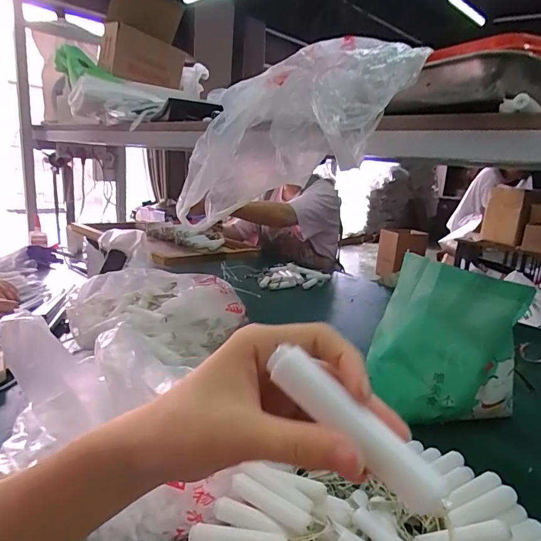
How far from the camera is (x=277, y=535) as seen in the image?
381 mm

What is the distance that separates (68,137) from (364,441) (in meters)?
1.369

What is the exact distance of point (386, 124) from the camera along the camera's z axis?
44.7 cm

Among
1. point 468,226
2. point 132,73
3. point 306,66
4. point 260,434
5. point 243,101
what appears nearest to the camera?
point 260,434

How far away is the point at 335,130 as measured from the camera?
16.13 inches

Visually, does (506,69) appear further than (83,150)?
No

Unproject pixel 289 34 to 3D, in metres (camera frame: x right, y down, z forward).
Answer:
(0.053, -0.647, 1.148)

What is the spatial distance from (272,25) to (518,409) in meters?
1.028

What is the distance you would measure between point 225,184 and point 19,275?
0.797 meters

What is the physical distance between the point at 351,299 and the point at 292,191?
640 millimetres

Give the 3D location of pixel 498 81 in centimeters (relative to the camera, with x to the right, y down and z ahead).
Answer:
(20.8, -17.2, 38.1)

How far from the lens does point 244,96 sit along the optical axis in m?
0.569

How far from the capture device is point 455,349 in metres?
0.566

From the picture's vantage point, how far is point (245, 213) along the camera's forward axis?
1.327m

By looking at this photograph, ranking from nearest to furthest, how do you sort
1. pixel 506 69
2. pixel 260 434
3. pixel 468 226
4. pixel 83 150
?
pixel 260 434 < pixel 506 69 < pixel 83 150 < pixel 468 226

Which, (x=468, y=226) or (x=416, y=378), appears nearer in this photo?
(x=416, y=378)

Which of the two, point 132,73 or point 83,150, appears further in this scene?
point 83,150

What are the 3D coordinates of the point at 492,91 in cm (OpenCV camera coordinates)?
(20.8, -16.7, 39.0)

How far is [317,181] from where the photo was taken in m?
1.539

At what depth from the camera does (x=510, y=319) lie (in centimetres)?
53.0

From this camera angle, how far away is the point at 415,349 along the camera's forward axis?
60.1 cm

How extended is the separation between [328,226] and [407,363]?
918 mm

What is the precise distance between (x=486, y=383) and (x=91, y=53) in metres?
1.496
